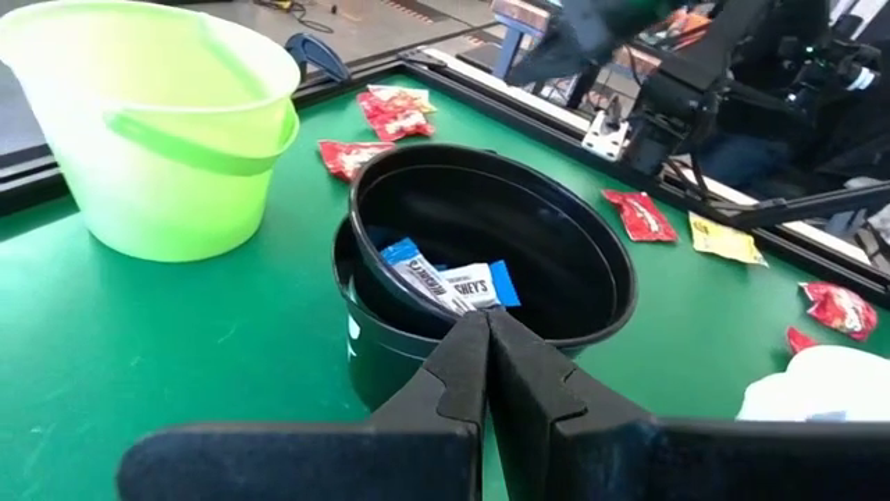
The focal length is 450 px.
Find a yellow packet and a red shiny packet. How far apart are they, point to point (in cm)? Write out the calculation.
Yellow packet: at (721, 241), depth ≈ 53.3 cm
Red shiny packet: at (647, 224), depth ≈ 50.4 cm
Gap in the image plane ≈ 10.3 cm
Depth gap = 53.3 - 50.4 = 2.9 cm
Straight-line distance = sqrt(gap in the image plane^2 + depth gap^2) = sqrt(10.3^2 + 2.9^2) = 10.7 cm
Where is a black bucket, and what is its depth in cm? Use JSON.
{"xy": [447, 195], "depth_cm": 28.2}
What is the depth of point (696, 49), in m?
0.51
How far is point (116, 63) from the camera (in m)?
0.29
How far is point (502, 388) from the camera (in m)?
0.09
